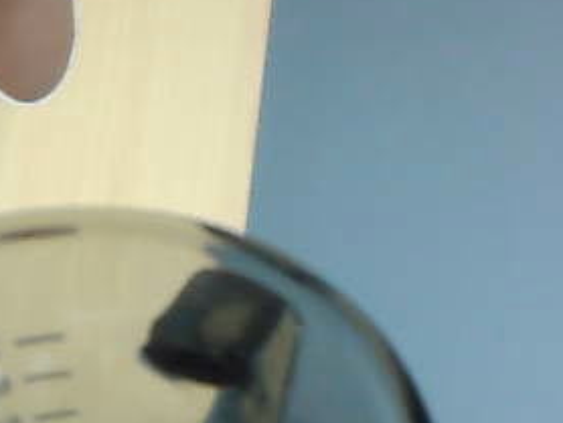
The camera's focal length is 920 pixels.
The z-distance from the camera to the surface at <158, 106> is 0.61 metres.
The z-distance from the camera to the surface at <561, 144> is 0.77 metres.
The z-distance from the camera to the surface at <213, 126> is 0.68 metres.
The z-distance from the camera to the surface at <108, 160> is 0.55 metres.
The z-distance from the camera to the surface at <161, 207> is 0.61 metres.
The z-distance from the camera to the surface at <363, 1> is 0.83 metres.
